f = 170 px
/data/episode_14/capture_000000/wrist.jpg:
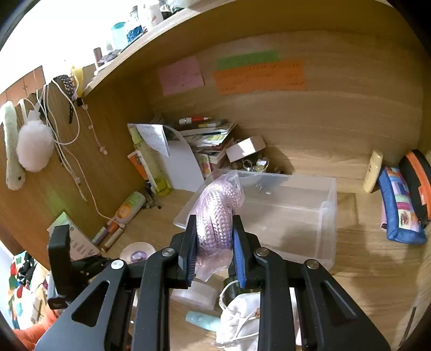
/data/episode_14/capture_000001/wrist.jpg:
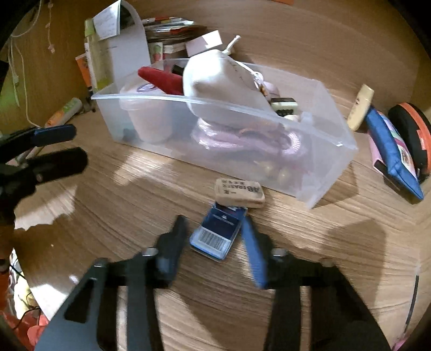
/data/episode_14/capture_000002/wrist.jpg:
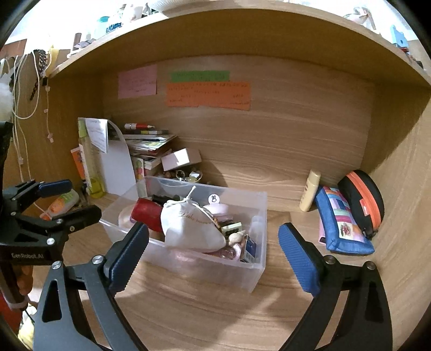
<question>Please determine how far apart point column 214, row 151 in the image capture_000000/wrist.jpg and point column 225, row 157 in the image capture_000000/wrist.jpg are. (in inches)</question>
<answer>1.2</answer>
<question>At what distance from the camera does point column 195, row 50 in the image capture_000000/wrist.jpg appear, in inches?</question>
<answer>11.9</answer>
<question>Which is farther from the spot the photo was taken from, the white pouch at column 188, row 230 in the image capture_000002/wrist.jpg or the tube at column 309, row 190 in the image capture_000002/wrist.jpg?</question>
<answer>tube</answer>
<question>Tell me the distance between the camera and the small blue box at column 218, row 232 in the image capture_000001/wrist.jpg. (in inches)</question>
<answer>4.7</answer>
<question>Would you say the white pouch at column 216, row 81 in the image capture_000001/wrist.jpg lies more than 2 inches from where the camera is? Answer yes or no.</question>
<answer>Yes</answer>
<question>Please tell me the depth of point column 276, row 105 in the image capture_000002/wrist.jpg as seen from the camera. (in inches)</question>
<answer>12.7</answer>
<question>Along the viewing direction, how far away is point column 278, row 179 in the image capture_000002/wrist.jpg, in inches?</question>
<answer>15.6</answer>
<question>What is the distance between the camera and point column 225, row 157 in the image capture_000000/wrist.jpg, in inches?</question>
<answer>15.6</answer>
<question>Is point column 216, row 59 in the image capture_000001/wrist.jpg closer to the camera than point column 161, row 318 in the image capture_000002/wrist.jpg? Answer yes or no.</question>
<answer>Yes</answer>
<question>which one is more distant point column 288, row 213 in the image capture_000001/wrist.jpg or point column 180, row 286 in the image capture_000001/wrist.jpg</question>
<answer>point column 288, row 213 in the image capture_000001/wrist.jpg</answer>
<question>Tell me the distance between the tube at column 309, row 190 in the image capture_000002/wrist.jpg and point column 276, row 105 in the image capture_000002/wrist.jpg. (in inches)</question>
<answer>8.0</answer>
